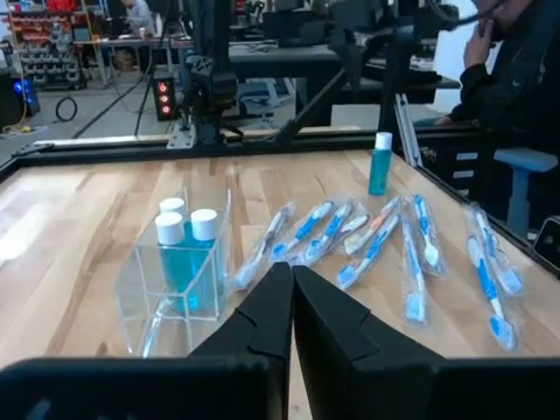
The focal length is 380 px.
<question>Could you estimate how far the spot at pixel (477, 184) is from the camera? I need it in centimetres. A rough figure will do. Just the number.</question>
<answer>82</answer>
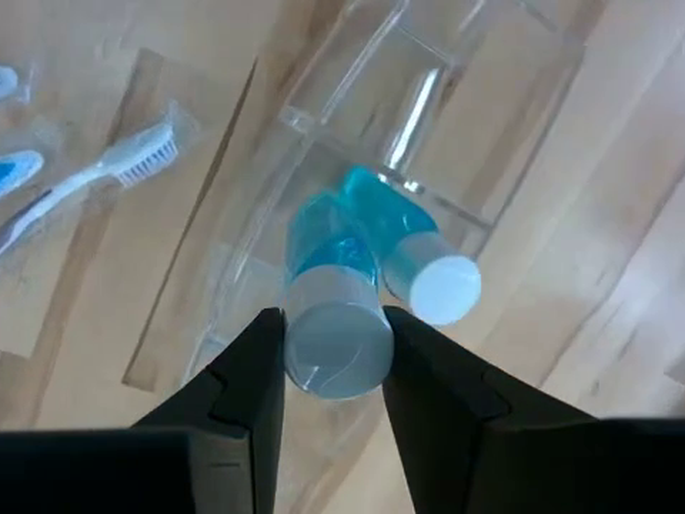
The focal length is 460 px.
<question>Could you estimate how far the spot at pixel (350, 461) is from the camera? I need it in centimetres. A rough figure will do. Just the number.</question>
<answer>29</answer>
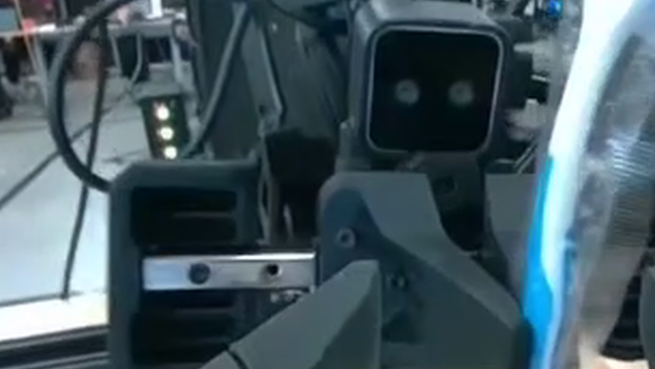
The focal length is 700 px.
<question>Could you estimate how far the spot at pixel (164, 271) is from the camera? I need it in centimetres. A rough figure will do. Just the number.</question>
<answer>22</answer>
